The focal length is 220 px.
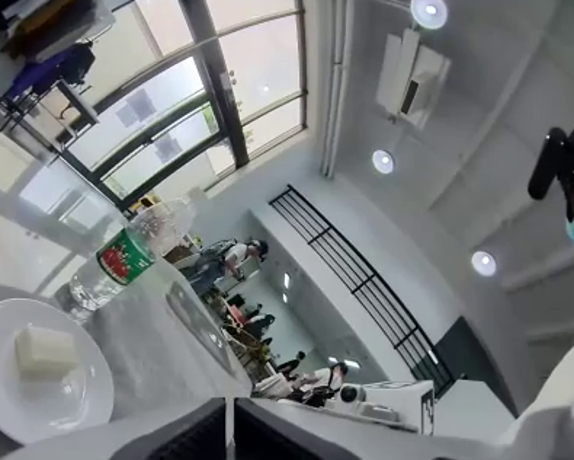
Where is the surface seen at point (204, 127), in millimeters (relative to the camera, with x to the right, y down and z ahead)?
(-1354, -1876, 3710)

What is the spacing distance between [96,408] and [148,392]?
11.4cm

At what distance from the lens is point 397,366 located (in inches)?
159.88

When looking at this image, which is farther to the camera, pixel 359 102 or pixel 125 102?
pixel 359 102

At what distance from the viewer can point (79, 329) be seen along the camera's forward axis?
157 mm

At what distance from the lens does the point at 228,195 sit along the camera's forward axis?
477.0 centimetres

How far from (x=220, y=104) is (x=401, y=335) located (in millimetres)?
5732

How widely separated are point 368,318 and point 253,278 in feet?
10.52

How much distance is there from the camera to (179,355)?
37.1 cm

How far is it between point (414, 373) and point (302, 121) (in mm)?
6166

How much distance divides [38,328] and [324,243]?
214.55 inches

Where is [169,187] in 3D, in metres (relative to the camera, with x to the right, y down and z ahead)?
(-2.151, -0.906, 3.835)

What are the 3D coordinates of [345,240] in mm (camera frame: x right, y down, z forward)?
(1399, 236, 5472)

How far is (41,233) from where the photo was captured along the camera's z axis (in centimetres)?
20.3

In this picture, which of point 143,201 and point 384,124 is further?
point 384,124

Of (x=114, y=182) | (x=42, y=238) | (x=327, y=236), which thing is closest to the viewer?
(x=42, y=238)

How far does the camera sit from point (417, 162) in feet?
15.19

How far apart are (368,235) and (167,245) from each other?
5.74 m

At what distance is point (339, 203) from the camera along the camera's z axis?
19.776 feet

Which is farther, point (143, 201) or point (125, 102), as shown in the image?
point (143, 201)

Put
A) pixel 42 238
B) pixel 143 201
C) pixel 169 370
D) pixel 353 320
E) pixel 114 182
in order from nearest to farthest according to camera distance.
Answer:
pixel 42 238, pixel 169 370, pixel 114 182, pixel 143 201, pixel 353 320

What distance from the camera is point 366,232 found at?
5.61 m

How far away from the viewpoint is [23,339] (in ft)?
0.26
